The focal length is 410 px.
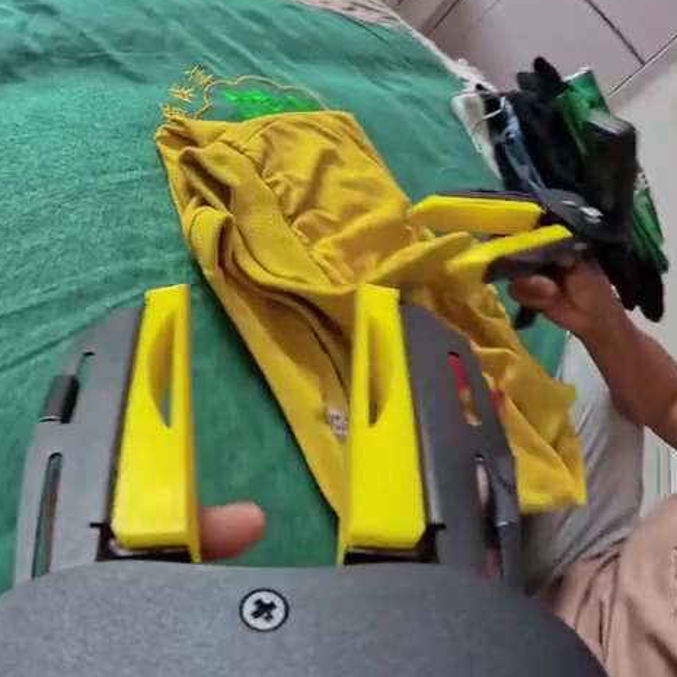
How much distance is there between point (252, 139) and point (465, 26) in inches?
116.19

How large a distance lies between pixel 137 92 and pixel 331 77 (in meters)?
0.395

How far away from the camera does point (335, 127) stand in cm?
50.0

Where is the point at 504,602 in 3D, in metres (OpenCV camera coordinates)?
(0.026, 0.040, 0.053)

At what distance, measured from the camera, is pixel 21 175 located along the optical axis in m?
0.249

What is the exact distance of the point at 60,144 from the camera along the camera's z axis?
0.925ft

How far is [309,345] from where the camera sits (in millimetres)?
346

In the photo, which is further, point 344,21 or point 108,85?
point 344,21

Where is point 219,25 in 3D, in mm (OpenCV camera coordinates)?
(-172, -484, 496)

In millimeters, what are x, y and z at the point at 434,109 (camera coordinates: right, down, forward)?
(247, -539, 879)

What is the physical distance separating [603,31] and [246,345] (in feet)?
10.308

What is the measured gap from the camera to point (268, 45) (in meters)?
0.564

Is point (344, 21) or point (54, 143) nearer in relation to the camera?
point (54, 143)

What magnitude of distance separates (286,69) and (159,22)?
219 mm

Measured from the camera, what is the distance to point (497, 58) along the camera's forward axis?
2.372 meters

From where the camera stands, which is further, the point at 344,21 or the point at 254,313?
the point at 344,21

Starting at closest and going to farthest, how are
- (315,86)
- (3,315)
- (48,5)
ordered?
(3,315), (48,5), (315,86)

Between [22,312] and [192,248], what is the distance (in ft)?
0.474

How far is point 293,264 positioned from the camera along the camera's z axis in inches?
14.06

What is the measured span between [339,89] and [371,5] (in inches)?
33.57

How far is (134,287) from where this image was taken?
0.283 m

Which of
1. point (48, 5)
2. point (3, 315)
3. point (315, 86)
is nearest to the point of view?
point (3, 315)

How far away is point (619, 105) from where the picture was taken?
2126mm
